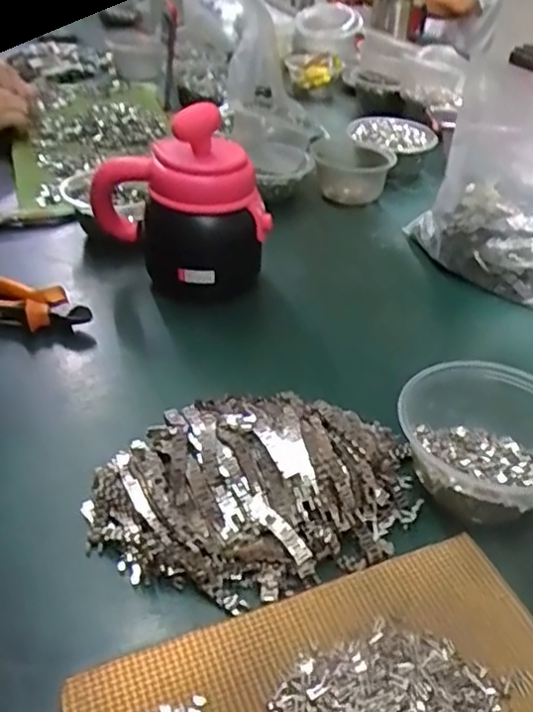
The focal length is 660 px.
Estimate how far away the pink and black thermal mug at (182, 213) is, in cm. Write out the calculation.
Endpoints: (152, 145), (246, 291)
True size ≈ 17.7 cm
Size in pixels = √((246 − 152)² + (291 − 145)²) = 174 px
Distance = focal length × true size ÷ size in pixels = 660 × 17.7 ÷ 174 = 67.1 cm
